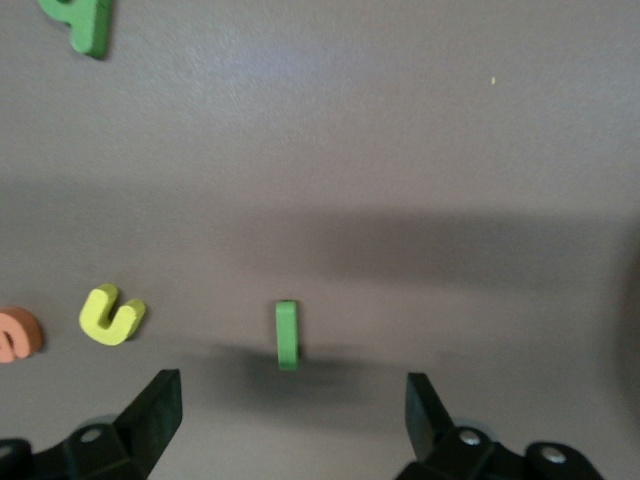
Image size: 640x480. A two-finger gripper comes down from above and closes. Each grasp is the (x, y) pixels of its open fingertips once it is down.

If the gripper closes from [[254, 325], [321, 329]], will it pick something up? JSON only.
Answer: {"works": true}

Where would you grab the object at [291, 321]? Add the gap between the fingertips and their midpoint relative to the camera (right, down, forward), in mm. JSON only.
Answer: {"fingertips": [[255, 332], [321, 333]], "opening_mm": 30, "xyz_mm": [-15, 42, 175]}

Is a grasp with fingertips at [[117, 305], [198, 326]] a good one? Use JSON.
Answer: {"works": false, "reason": "finger_hits_object"}

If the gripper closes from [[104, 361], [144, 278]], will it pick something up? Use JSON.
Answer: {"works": true}

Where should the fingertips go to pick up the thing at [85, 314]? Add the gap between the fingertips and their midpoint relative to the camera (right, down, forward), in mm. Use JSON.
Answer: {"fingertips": [[70, 290], [158, 340]], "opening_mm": 46, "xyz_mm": [-96, 34, 178]}

